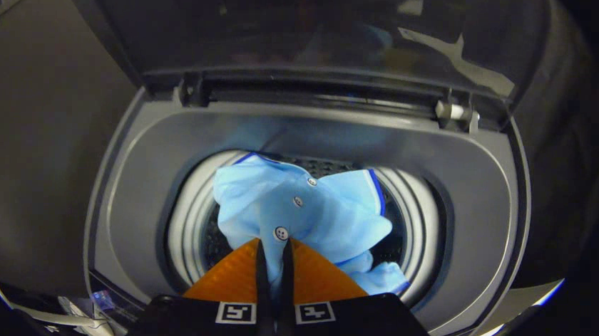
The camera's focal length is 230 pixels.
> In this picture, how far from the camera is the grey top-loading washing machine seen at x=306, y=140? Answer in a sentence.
The grey top-loading washing machine seen at x=306, y=140 appears at a camera distance of 19.2 cm.
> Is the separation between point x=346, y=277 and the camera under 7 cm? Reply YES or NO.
NO
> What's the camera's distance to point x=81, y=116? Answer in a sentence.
The depth of point x=81, y=116 is 17.2 cm.
